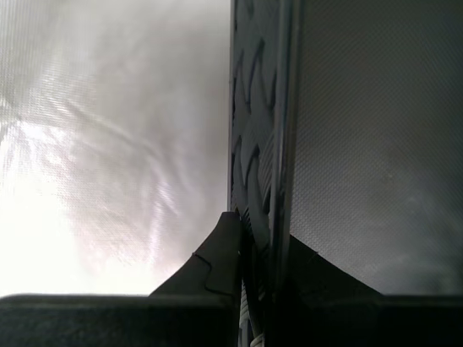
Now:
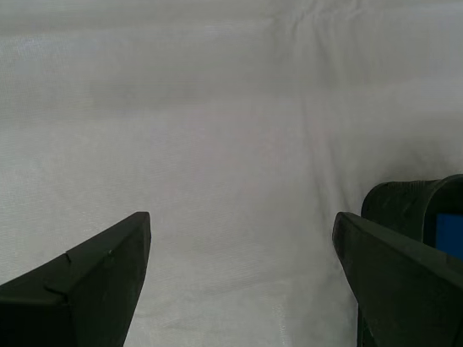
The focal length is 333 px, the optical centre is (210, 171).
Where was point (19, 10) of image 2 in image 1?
out of view
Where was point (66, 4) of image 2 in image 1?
out of view
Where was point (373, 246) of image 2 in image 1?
on the gripper
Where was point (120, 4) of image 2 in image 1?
out of view
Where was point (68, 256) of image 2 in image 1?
on the gripper
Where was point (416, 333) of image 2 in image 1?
on the gripper
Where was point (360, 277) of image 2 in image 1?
on the gripper
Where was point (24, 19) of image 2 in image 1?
out of view
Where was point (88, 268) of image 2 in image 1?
on the gripper
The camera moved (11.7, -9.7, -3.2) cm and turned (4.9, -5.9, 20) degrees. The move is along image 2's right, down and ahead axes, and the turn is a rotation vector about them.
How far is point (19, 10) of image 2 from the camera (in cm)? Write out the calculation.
In image 1: out of view, so can't triangulate
Depth ≈ 20.0 cm
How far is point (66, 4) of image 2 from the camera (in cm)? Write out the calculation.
In image 1: out of view, so can't triangulate
Depth ≈ 20.5 cm
